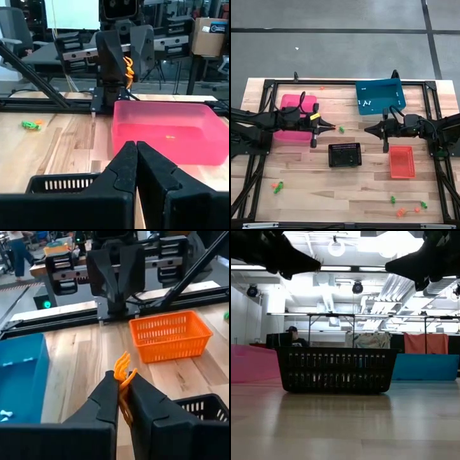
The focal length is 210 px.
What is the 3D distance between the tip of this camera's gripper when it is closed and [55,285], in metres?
0.227

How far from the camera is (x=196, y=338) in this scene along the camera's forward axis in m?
0.408

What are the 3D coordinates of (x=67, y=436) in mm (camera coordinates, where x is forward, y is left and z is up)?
(34, 8, -15)

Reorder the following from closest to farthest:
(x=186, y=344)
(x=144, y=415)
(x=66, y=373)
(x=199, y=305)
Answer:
(x=144, y=415), (x=186, y=344), (x=66, y=373), (x=199, y=305)

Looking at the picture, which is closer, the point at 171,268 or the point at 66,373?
the point at 171,268

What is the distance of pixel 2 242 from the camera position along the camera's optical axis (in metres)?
4.972

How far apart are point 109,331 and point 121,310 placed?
0.291 ft

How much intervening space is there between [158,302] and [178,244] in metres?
0.361

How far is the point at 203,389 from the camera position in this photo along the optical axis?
37.1 centimetres

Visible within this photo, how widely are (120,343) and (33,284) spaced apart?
4148 millimetres

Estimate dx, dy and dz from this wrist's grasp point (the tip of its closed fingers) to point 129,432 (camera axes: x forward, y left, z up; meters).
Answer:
(0.213, -0.019, -0.116)

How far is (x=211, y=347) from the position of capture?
464mm

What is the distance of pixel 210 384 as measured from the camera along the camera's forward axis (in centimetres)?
37.8

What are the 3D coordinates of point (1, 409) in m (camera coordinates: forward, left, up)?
(0.394, 0.224, -0.127)

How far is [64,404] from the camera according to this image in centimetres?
38.5

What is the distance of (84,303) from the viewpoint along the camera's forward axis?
0.752 metres

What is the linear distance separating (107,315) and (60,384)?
27.1 cm

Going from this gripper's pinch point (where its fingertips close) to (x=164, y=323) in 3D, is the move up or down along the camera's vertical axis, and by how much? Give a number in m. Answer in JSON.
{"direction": "up", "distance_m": 0.074}

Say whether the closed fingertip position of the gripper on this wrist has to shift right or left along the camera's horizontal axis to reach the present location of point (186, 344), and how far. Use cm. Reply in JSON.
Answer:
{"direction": "right", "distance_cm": 13.9}

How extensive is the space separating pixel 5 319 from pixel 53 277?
3113mm

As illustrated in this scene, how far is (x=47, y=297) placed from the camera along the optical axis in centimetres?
199.9

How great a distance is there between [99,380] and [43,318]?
37.2 centimetres

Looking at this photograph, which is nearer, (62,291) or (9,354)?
(62,291)

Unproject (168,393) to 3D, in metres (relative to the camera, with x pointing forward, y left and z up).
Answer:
(0.376, -0.096, -0.086)

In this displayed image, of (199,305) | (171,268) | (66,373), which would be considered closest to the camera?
(171,268)

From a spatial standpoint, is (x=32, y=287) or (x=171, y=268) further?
(x=32, y=287)

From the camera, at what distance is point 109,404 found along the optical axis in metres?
0.069
